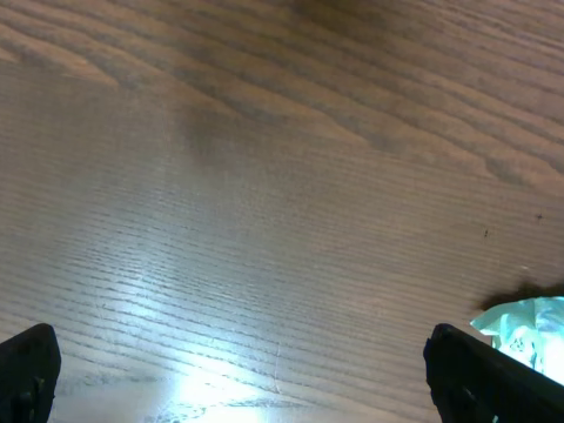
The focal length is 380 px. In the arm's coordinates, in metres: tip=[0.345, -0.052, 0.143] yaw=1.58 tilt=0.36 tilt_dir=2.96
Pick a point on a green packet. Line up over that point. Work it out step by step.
Green packet: pixel (543, 329)
Going straight down, the gripper lands at: (220, 240)
Error right in the picture ≈ 0.201 m
Error up in the picture ≈ -0.052 m
Picture right, in the arm's axes = (cos(yaw), sin(yaw)) = (cos(1.58), sin(1.58)) = (-0.009, 1.000)
Picture up, in the arm's axes = (-sin(yaw), cos(yaw)) = (-1.000, -0.009)
Move = error right * picture right + error up * picture up = 0.201 * (-0.009, 1.000) + (-0.052) * (-1.000, -0.009) = (0.050, 0.201) m
Target = tip + move = (0.345, -0.052) + (0.050, 0.201) = (0.395, 0.149) m
Length of the move = sqrt(0.050^2 + 0.201^2) = 0.207 m
Lined up before the move (within 0.02 m)? 0.207 >= 0.02, so no
